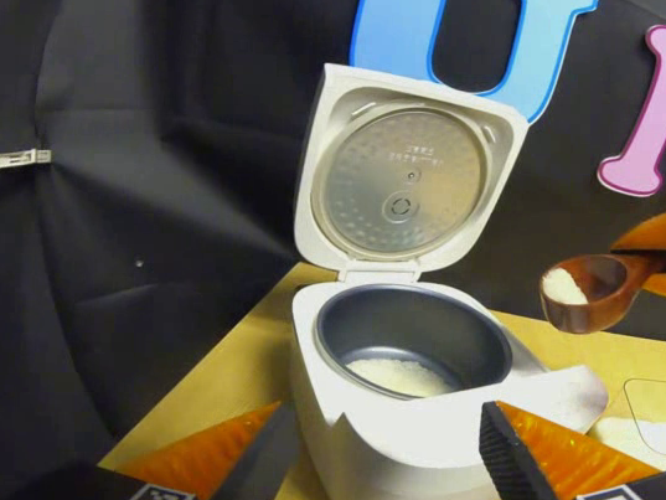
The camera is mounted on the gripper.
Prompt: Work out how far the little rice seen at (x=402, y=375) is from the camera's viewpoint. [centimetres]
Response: 47.2 centimetres

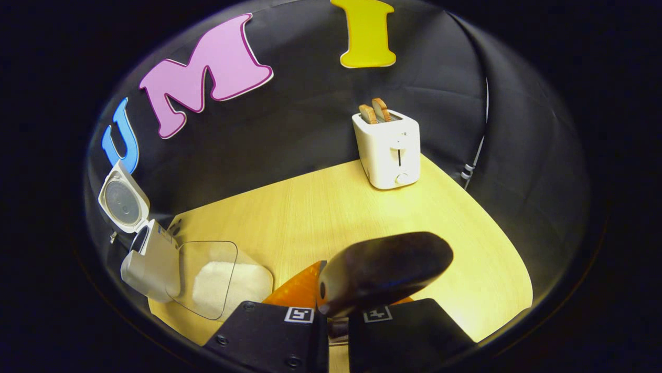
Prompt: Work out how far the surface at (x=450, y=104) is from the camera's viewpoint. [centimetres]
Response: 36.3 centimetres

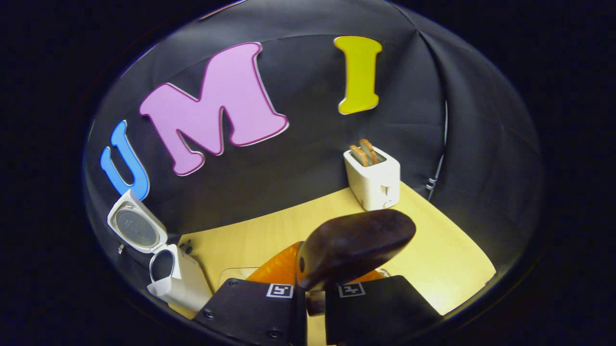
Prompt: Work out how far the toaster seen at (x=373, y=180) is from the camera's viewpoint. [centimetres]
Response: 39.6 centimetres

